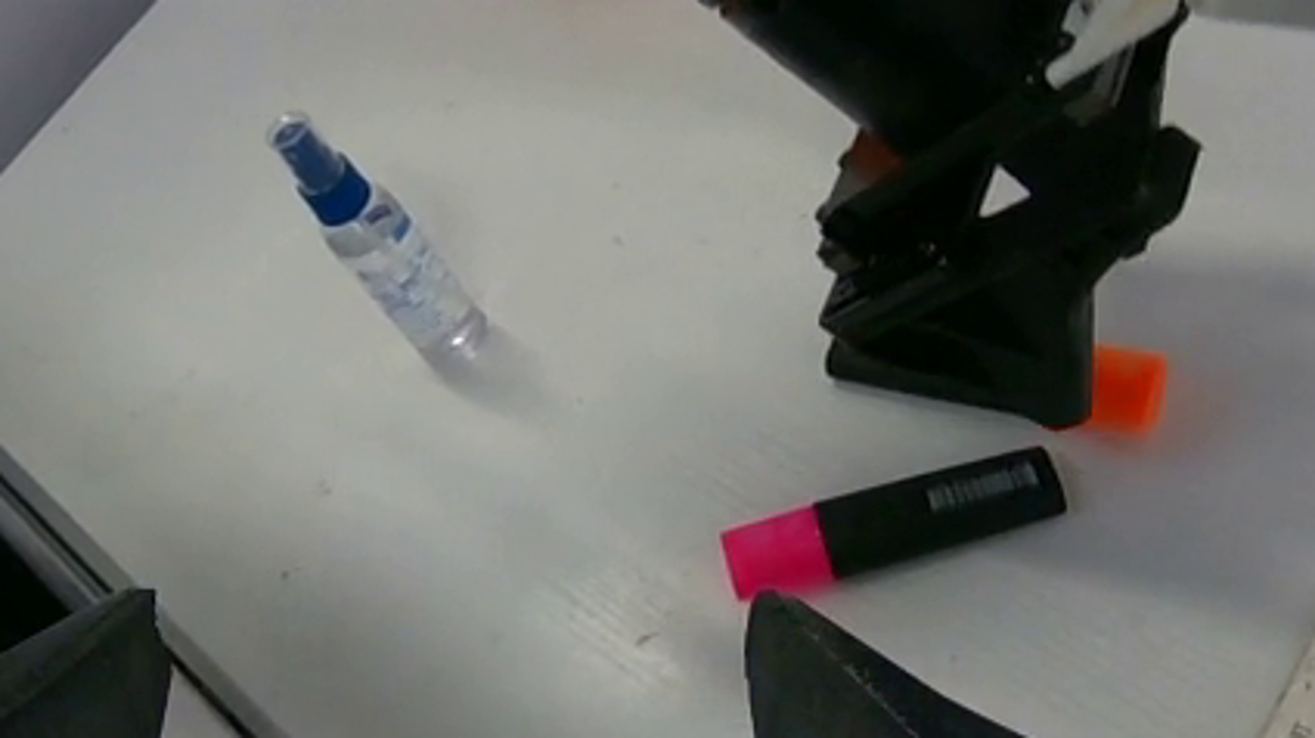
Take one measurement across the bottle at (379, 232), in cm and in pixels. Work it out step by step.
Real size ≈ 2.9 cm
Edges: (345, 262), (404, 212)
Apparent size = √((404 - 345)² + (262 - 212)²) = 77 px
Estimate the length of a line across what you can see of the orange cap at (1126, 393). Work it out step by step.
Real size ≈ 2.6 cm
Edges: (1121, 431), (1134, 348)
Apparent size = √((1134 - 1121)² + (431 - 348)²) = 84 px
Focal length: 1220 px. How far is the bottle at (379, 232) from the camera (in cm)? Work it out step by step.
Depth = focal length · real size / apparent size = 1220 · 2.9 / 77 = 45.9 cm
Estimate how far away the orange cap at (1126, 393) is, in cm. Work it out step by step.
Depth = focal length · real size / apparent size = 1220 · 2.6 / 84 = 37.8 cm
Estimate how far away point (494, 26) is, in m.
0.609
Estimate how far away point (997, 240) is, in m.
0.288
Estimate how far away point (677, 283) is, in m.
0.481
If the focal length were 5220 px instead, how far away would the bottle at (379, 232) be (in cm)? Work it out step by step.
Depth = focal length · real size / apparent size = 5220 · 2.9 / 77 = 196.6 cm
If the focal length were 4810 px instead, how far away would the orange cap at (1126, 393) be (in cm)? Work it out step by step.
Depth = focal length · real size / apparent size = 4810 · 2.6 / 84 = 148.9 cm
